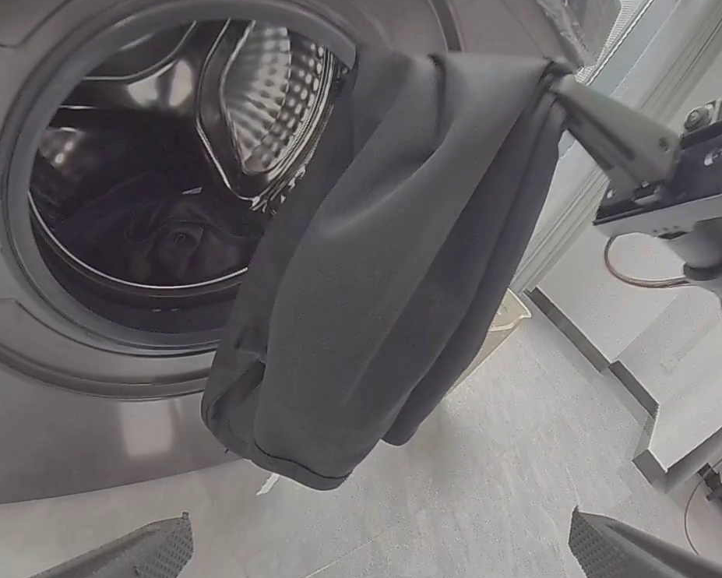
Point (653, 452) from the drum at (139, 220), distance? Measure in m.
2.01 meters.
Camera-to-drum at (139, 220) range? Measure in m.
0.40 meters.
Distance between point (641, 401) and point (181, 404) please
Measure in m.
2.72 meters.
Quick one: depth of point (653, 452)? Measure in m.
1.44 meters.
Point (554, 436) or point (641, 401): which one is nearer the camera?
Point (554, 436).
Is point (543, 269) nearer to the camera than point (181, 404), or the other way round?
Point (181, 404).
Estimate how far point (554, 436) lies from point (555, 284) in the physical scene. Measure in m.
1.36 meters.
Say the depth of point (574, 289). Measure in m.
2.28 meters.
